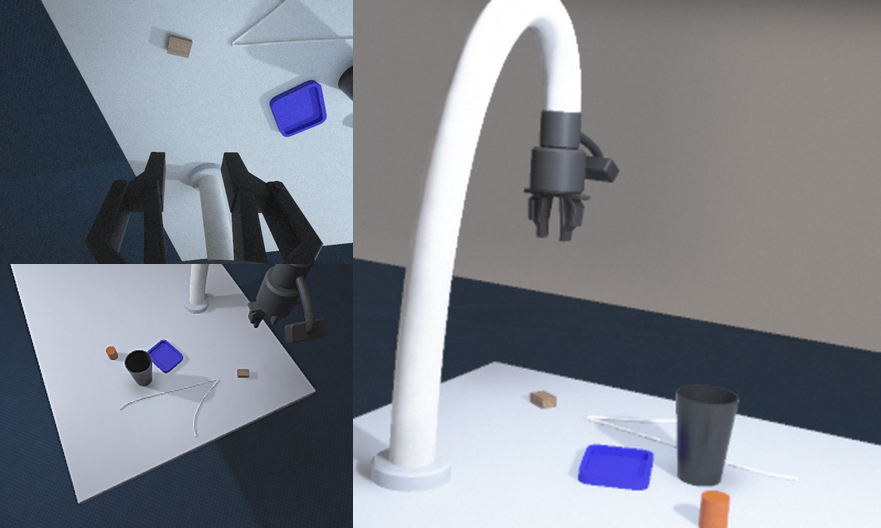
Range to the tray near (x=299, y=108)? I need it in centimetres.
The camera is separated from the tray near (x=299, y=108) by 37.9 cm.
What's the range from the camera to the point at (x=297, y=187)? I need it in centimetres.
The point at (x=297, y=187) is at a depth of 53.5 cm.
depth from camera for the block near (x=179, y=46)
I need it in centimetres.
The image puts the block near (x=179, y=46) at a depth of 29.5 cm.
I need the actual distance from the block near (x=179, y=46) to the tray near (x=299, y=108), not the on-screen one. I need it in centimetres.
The Euclidean distance from the block near (x=179, y=46) to the tray near (x=299, y=108) measures 25.5 cm.
